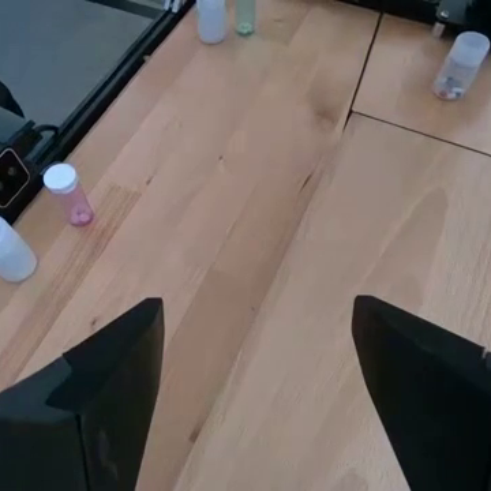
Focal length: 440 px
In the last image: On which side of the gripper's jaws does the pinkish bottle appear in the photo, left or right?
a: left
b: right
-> a
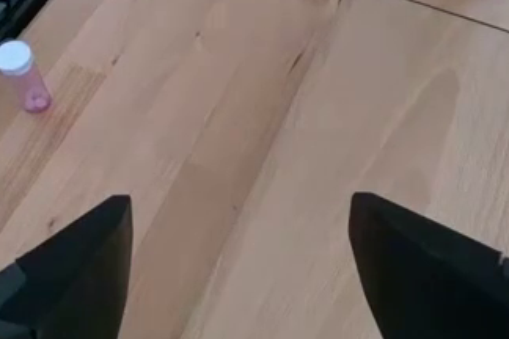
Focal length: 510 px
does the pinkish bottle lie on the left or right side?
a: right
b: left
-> b
